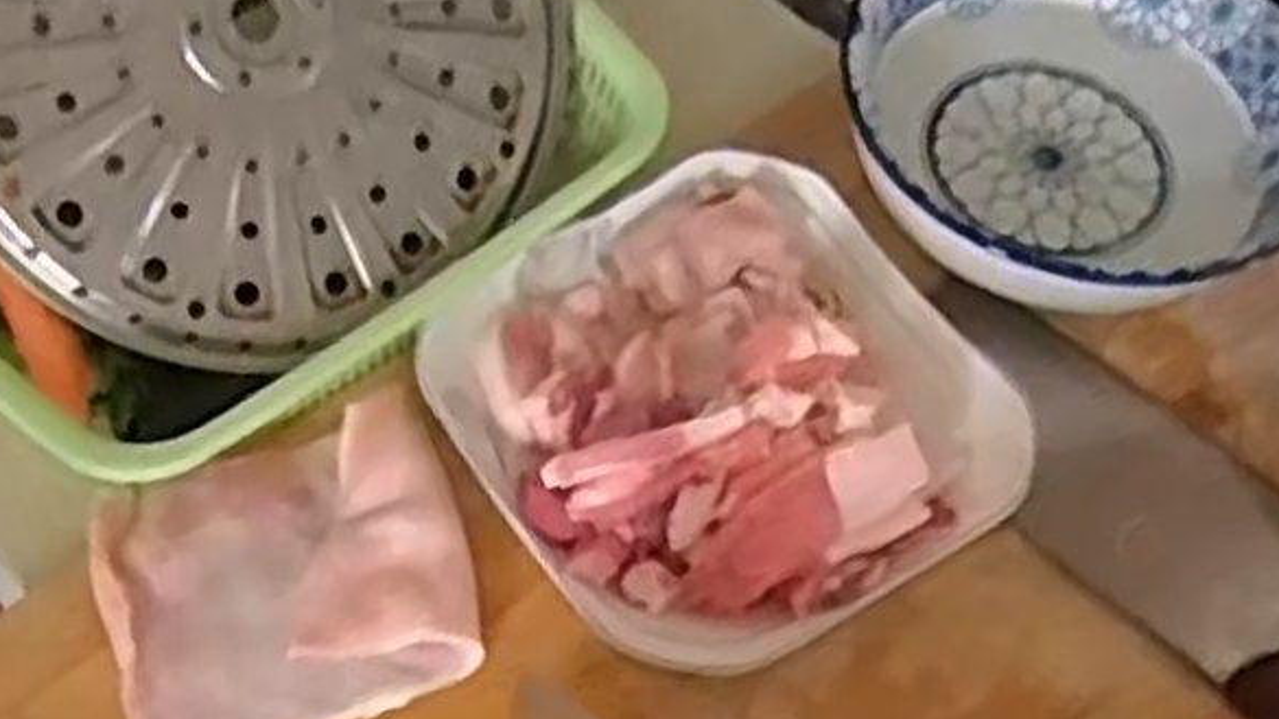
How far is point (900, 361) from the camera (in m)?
0.547
